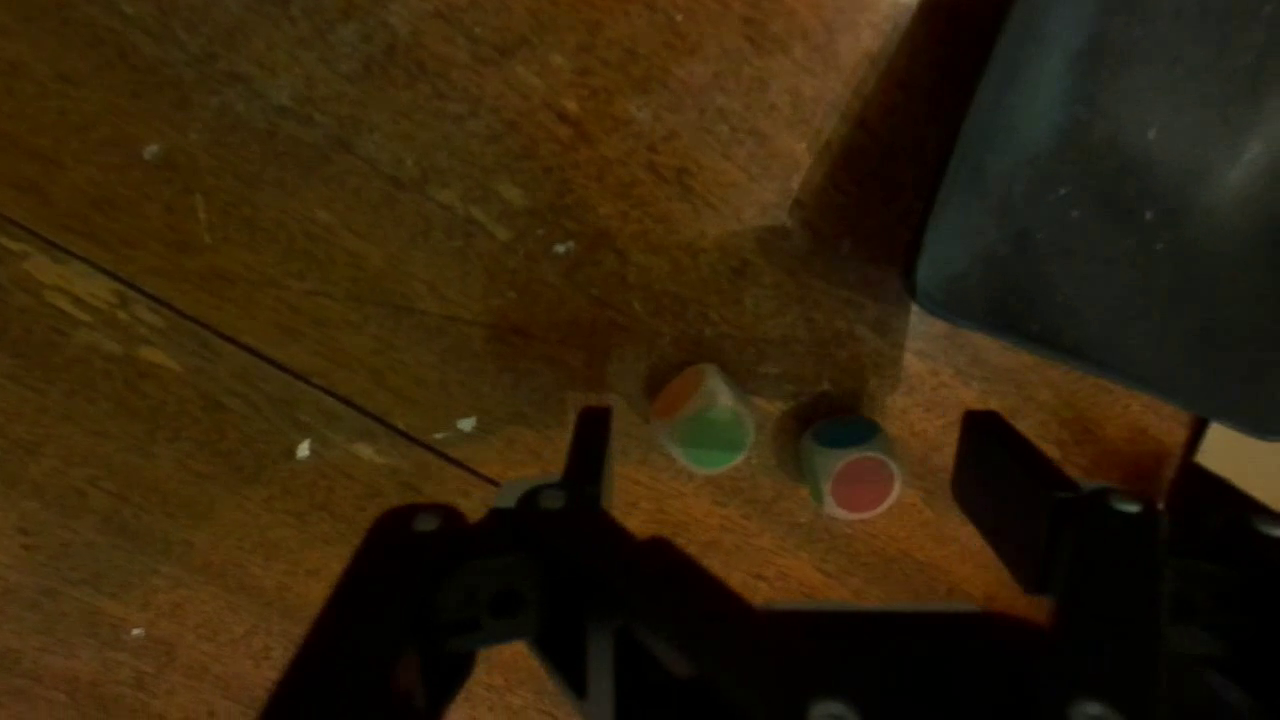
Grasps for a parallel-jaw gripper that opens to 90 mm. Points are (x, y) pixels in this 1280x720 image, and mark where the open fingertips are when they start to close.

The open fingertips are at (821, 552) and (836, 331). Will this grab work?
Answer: Yes

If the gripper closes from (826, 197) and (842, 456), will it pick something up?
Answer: No

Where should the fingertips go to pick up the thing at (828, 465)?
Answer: [[753, 459], [913, 437]]

